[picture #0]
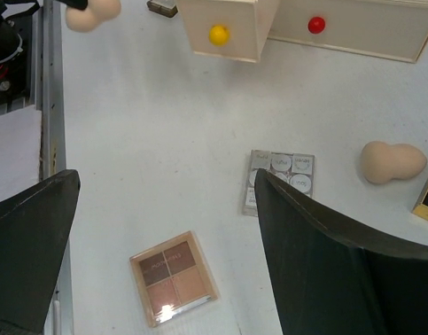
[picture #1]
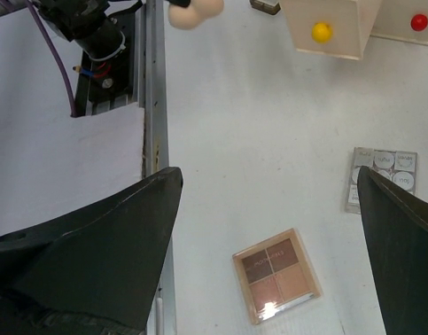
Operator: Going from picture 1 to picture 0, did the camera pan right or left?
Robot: right
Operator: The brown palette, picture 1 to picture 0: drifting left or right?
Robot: left
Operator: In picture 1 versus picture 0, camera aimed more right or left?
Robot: left
